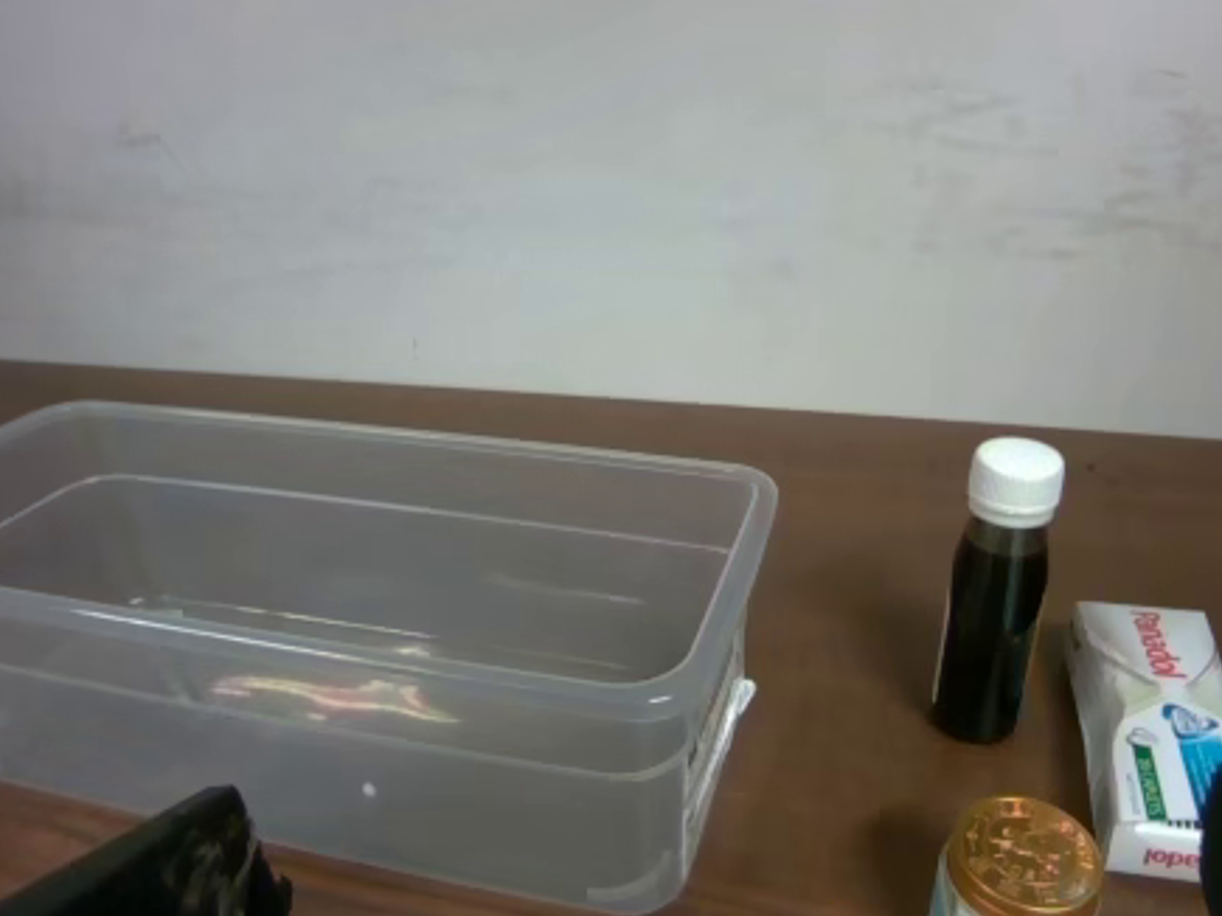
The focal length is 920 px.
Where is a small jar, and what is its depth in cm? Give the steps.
Location: (1021, 872)
Opposite edges: (934, 904), (1096, 904)
Span in pixels = 1096 − 934 = 162 px
True span ≈ 4.1 cm
Distance = focal length × true span ÷ span in pixels = 920 × 4.1 ÷ 162 = 23.3 cm
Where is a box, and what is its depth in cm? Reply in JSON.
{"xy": [1164, 731], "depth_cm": 30.5}
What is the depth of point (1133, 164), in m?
0.541
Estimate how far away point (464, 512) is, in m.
0.364
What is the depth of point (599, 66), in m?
0.568
